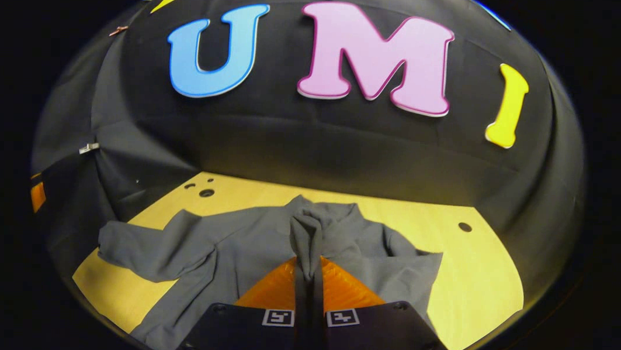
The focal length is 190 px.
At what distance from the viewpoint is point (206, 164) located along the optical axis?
0.58m

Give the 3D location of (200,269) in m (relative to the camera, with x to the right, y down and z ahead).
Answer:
(-0.202, 0.196, 0.260)

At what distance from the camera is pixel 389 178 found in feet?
1.62

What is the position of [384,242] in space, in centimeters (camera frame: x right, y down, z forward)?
(16.4, 16.6, 36.9)

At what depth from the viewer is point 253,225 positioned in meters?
0.41

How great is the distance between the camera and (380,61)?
30.8 cm

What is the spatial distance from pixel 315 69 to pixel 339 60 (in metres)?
0.06

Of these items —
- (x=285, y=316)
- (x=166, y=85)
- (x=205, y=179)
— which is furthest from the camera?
(x=205, y=179)

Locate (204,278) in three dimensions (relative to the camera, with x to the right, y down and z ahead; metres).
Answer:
(-0.187, 0.206, 0.245)

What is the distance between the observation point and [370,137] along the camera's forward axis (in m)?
0.43

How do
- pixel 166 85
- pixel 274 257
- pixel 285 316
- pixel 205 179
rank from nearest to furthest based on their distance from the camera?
pixel 285 316, pixel 274 257, pixel 166 85, pixel 205 179

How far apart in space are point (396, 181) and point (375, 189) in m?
0.07

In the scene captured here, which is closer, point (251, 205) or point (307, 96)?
point (307, 96)

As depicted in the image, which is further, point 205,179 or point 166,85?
point 205,179

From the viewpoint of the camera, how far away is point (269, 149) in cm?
49.9

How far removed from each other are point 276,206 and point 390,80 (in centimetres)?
44.1

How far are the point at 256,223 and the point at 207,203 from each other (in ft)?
0.58

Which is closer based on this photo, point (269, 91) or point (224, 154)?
point (269, 91)

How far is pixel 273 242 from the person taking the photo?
0.37 meters

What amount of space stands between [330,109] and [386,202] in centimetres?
34.3

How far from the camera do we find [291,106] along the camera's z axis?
406mm

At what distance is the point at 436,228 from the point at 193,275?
0.58m

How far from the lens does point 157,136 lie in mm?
484
